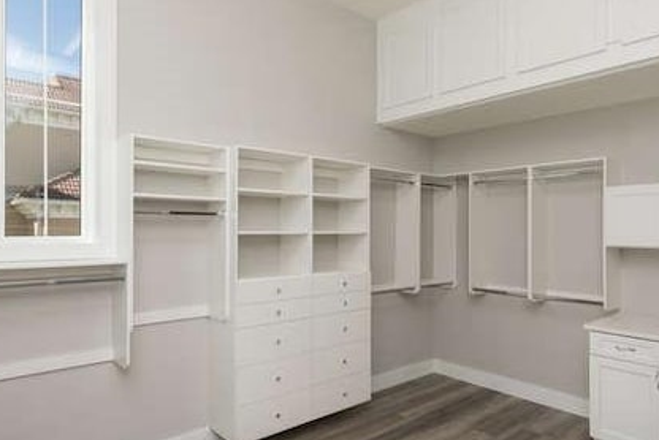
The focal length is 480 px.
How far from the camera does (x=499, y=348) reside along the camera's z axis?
4.07 meters

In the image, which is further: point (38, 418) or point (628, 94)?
point (628, 94)

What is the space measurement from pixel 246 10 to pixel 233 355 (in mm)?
2311

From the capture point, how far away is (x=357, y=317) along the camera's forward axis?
355 cm

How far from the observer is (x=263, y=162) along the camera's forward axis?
3.46 metres

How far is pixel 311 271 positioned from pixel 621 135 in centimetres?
245

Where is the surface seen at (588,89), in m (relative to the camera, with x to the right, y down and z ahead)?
(1.68, -0.84, 3.02)

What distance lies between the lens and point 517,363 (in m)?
3.94

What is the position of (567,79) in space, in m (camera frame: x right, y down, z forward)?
(1.46, -0.85, 2.86)

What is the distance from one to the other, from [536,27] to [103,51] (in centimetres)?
262

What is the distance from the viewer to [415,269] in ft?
13.8

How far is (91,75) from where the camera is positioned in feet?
9.32

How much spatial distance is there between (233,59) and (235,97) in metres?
0.25

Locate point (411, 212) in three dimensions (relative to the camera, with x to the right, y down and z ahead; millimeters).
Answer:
(741, -59, 4262)

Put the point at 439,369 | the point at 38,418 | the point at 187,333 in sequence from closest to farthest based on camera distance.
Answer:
the point at 38,418 → the point at 187,333 → the point at 439,369

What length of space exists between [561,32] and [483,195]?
1675 millimetres

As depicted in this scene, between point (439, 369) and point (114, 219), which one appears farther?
point (439, 369)

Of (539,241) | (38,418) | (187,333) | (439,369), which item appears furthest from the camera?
(439,369)

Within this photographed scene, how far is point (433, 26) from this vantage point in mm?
3712

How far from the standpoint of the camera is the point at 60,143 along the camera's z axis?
278 centimetres

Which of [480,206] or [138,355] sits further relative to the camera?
[480,206]

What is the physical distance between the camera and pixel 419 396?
157 inches

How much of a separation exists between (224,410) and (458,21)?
10.3 ft
